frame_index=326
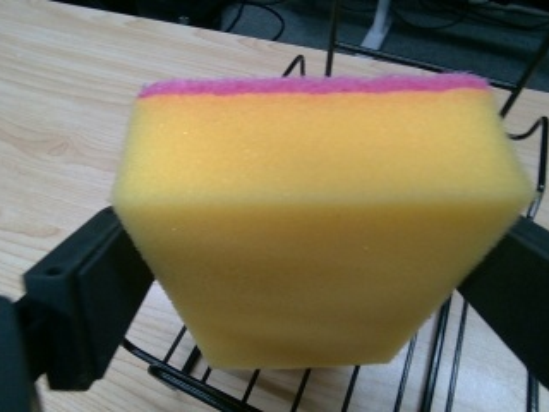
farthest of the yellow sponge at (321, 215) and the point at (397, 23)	the point at (397, 23)
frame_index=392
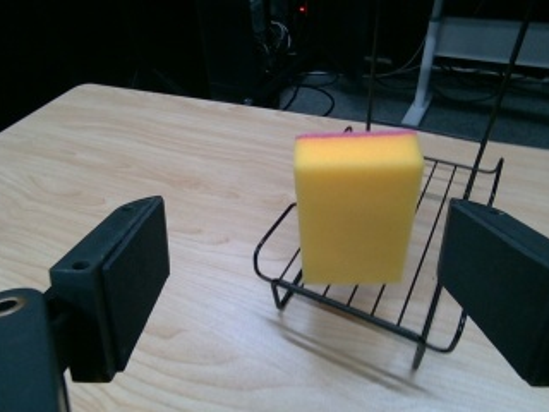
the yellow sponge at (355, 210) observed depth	21.7 cm
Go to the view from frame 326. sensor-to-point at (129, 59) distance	33.0 cm
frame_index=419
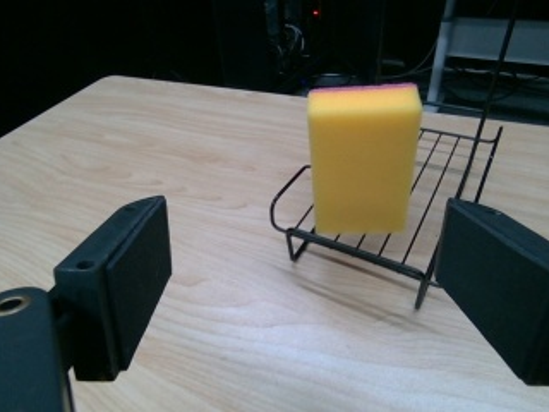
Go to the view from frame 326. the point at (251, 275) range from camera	6.6 cm
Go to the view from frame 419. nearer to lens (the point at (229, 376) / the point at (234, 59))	the point at (229, 376)
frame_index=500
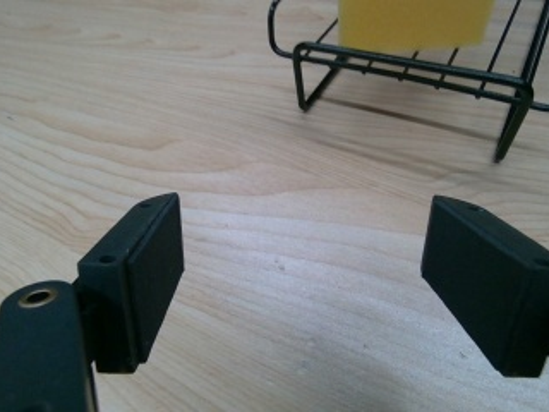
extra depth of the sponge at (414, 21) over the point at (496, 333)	10.0 cm
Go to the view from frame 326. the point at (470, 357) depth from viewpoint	18.0 cm
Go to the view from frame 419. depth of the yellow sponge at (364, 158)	24.6 cm
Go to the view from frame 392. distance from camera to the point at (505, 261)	7.5 cm
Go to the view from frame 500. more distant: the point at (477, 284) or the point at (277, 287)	the point at (277, 287)
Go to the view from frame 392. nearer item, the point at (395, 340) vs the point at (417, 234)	the point at (395, 340)
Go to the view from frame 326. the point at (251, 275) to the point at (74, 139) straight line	25.8 cm
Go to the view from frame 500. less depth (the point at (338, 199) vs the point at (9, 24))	the point at (338, 199)
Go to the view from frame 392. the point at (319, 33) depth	185.0 cm
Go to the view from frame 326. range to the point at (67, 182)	24.8 cm
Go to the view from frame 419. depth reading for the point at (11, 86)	104.6 cm
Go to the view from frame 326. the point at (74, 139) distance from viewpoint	27.2 cm
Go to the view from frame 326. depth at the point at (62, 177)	25.1 cm
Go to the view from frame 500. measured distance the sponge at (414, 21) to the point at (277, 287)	13.8 cm
